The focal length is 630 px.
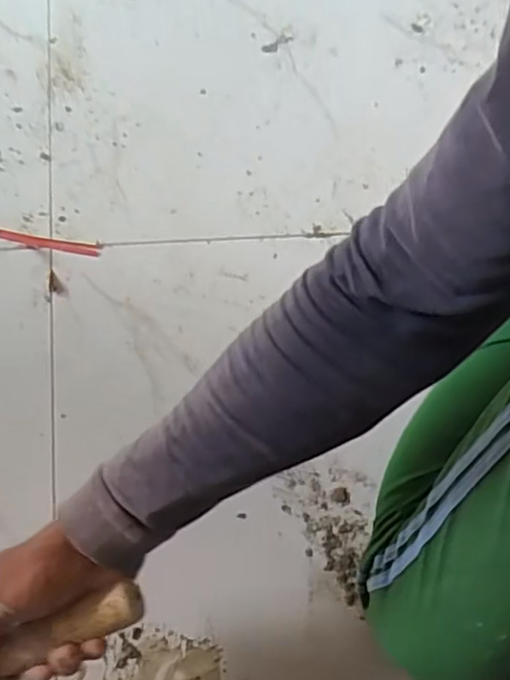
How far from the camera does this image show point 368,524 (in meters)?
0.594

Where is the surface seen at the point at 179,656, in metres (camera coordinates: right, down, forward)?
(-0.067, 0.284, 0.529)

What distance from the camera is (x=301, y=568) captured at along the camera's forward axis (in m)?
0.571

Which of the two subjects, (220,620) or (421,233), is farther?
(220,620)

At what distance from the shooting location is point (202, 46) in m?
0.813

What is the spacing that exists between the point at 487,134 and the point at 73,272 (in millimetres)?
500

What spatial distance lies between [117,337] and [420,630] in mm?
397

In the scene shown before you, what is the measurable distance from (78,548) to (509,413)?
313mm

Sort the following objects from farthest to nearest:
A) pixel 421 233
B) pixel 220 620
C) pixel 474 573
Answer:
pixel 220 620
pixel 474 573
pixel 421 233

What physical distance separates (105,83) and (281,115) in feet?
0.675

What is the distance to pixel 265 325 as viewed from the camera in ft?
1.217

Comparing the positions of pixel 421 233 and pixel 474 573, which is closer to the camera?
pixel 421 233

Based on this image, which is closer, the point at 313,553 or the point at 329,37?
the point at 313,553

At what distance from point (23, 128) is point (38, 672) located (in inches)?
23.14

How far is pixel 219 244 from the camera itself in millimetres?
701

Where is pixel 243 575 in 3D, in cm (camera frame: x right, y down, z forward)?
(-1.1, 21.9, 56.2)

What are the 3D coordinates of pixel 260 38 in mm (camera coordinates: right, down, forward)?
(4, -352, 823)

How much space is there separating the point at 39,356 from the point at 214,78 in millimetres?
396

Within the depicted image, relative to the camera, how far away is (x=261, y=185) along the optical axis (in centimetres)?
73.1

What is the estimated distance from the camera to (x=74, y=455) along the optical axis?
1.965 feet

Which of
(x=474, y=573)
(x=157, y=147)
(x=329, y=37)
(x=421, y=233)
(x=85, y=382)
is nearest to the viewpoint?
(x=421, y=233)

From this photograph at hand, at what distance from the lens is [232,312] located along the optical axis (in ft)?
2.201

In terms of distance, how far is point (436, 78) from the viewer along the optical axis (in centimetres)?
82.0
